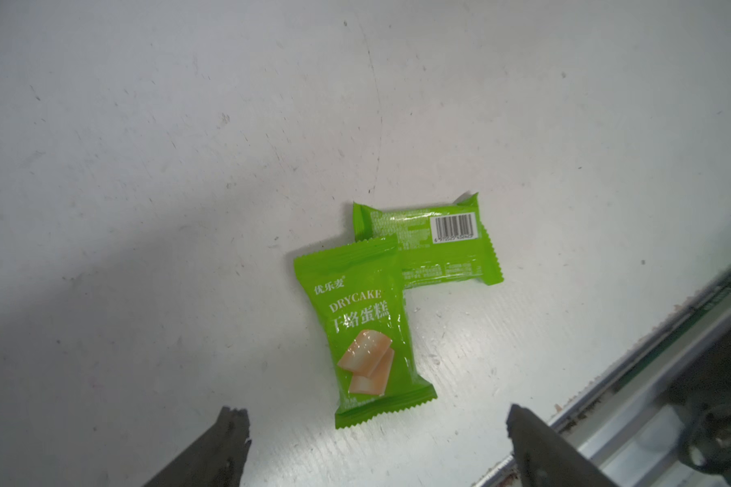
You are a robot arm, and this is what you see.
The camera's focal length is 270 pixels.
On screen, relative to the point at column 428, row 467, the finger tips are higher.
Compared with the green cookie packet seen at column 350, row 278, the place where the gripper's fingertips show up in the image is lower.
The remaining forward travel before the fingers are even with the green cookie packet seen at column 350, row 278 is 2.6 inches.
